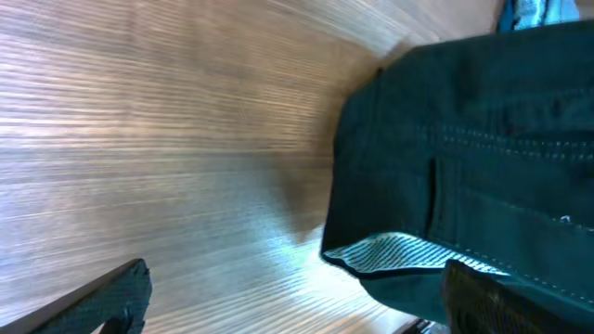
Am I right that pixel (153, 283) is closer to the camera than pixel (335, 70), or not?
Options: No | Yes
Yes
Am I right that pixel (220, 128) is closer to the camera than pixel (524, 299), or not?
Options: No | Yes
No
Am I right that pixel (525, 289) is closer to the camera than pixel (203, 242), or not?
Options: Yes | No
Yes
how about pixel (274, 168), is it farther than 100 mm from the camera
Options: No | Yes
Yes
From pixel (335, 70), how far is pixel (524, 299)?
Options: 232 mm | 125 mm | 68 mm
232 mm
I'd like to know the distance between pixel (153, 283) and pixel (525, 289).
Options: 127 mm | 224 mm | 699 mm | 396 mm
224 mm
